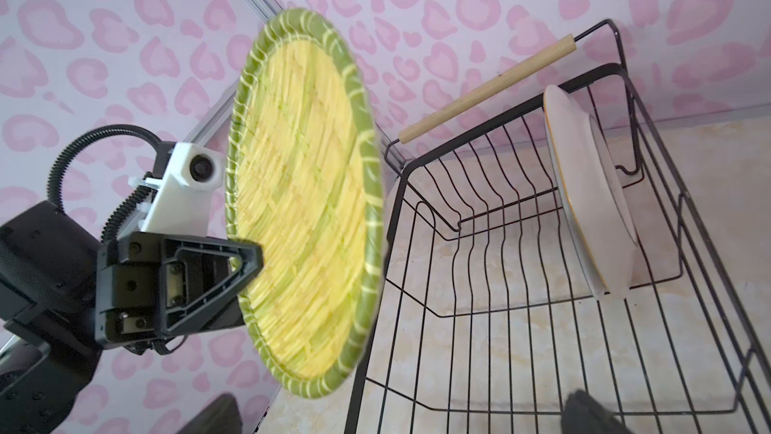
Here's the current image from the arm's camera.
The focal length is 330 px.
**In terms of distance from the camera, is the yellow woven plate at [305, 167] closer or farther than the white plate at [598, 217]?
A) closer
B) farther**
A)

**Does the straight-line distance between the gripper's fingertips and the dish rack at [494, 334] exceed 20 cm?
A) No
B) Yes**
B)

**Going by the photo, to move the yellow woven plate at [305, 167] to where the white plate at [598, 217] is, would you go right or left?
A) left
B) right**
B)

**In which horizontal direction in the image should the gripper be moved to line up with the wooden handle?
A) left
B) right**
B)

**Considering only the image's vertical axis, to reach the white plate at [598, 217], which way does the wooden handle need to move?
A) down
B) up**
A)

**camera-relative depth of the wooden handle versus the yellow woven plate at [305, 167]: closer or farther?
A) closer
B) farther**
B)

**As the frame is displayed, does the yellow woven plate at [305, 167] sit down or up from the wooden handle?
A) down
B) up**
A)

